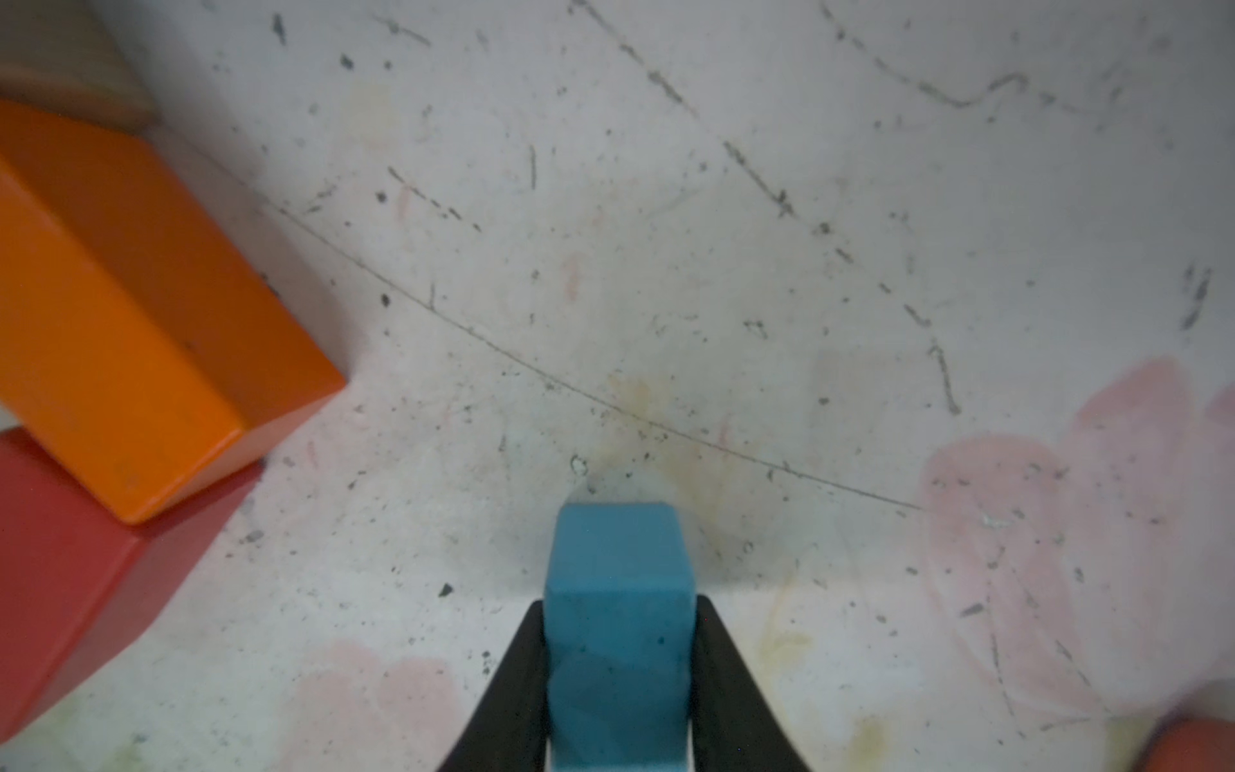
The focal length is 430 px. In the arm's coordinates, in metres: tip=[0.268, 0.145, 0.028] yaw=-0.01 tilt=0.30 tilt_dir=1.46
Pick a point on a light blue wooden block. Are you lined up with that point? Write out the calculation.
Light blue wooden block: pixel (618, 601)
Going straight down, the gripper lands at: (614, 627)
Error right in the image: about 0.000 m
Error up in the image: about 0.016 m
Image right, in the arm's axes = (cos(yaw), sin(yaw)) = (cos(-0.01), sin(-0.01)) = (1.000, -0.010)
Image up, in the arm's axes = (-sin(yaw), cos(yaw)) = (0.010, 1.000)
Move = error right * image right + error up * image up = 0.000 * (1.000, -0.010) + 0.016 * (0.010, 1.000) = (0.000, 0.016) m
Goal = tip + move = (0.268, 0.145) + (0.000, 0.016) = (0.268, 0.161) m
Distance to move = sqrt(0.000^2 + 0.016^2) = 0.016 m
Lined up (within 0.02 m)? 0.016 < 0.02, so yes
